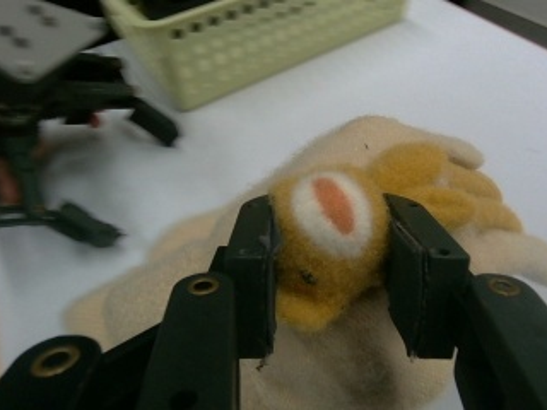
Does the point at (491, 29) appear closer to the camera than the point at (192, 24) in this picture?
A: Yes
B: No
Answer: B
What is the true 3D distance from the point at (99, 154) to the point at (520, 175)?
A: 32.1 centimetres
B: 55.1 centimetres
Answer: A
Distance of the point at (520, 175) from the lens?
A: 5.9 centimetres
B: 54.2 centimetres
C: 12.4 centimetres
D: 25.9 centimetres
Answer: D
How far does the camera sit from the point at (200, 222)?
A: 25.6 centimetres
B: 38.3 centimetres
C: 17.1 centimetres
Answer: A
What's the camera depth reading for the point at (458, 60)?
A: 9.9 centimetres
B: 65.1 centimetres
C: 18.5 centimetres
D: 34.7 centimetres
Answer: D
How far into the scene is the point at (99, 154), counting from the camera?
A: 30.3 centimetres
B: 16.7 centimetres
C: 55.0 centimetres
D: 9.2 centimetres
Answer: A
